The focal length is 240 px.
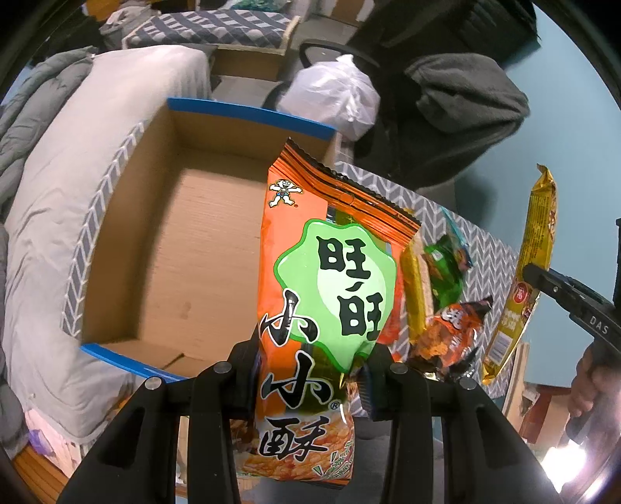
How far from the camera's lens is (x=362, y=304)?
0.262 feet

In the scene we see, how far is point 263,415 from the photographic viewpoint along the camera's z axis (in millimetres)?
68

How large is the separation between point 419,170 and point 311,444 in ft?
1.658

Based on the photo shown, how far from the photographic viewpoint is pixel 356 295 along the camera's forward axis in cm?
8.0

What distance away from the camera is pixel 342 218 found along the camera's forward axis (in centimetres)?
9.2

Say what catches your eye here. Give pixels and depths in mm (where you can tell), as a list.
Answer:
- yellow pack (524, 279)
- pale cushion (58, 213)
- white plastic bag (334, 97): 458 mm

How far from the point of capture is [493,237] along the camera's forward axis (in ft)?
1.377

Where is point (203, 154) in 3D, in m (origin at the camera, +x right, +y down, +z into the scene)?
(-0.152, -0.153, 0.293)

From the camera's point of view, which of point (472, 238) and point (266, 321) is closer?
point (266, 321)

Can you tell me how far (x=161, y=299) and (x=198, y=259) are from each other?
0.071 meters

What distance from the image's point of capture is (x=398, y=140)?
596 millimetres

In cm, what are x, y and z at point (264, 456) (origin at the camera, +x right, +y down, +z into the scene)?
(-1.7, 7.3, 6.6)

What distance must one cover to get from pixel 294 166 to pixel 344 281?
53mm

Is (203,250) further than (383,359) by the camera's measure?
Yes

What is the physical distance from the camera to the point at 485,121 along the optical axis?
0.306m

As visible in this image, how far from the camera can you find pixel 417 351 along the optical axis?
281mm

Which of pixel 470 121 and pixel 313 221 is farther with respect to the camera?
pixel 470 121

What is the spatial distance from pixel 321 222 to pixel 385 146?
2.274ft
